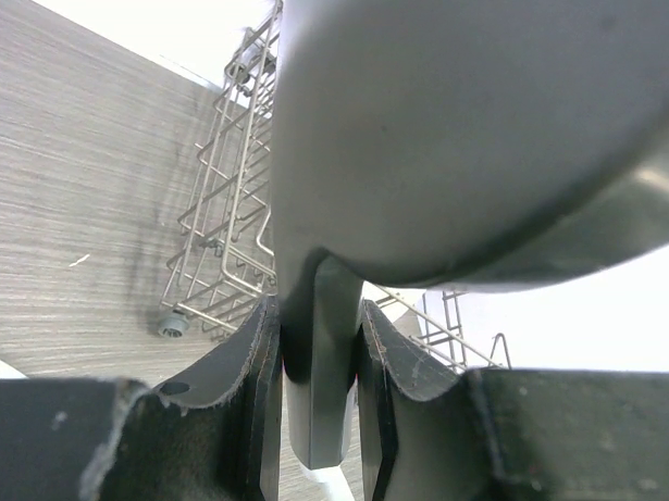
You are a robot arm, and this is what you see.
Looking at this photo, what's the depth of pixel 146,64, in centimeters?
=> about 59.8 centimeters
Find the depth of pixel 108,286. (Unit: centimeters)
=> about 43.9 centimeters
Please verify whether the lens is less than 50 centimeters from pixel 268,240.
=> no
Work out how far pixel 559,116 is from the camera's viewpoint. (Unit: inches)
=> about 2.4 inches
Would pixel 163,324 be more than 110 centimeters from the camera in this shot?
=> no
